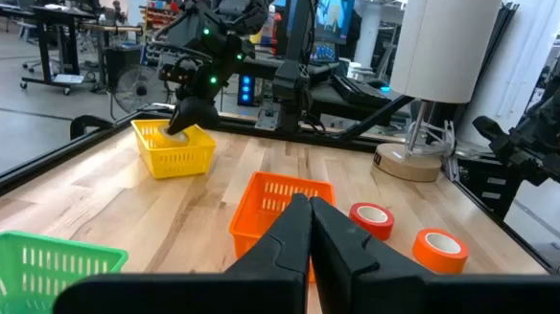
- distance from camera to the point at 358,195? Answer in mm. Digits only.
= 555
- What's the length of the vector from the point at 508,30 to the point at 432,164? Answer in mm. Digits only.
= 3288
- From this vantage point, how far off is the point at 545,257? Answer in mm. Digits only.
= 447
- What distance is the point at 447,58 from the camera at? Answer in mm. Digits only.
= 557
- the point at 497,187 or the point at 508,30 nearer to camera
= point at 497,187
